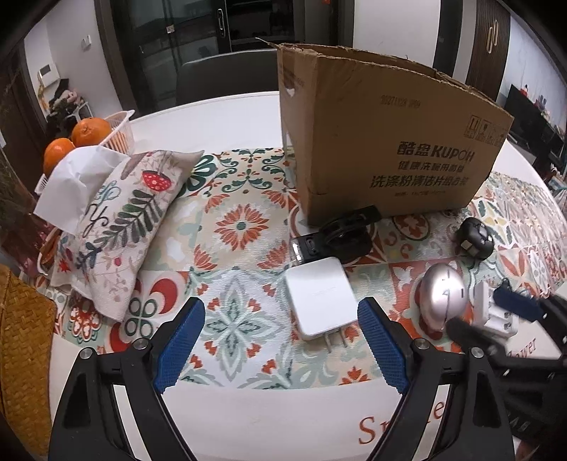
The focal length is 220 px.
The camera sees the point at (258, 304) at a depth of 16.8 centimetres.
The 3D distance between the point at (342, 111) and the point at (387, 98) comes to 3.1 centimetres.
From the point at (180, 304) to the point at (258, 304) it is 6.8 centimetres.
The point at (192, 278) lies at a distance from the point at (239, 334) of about 6.7 centimetres.
